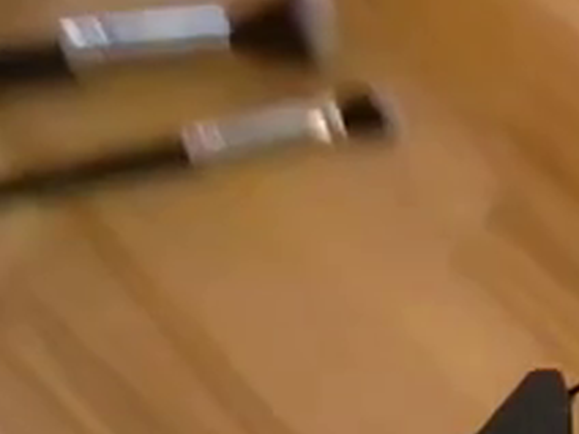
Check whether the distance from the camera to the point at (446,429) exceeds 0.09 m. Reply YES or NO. YES
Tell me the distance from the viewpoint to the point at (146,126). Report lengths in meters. 0.245 m
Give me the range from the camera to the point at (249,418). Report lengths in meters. 0.210 m
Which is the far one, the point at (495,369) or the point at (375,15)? the point at (375,15)
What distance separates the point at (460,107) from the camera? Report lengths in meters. 0.211 m
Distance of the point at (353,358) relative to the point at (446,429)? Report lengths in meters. 0.027 m
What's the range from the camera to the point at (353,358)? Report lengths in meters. 0.204 m
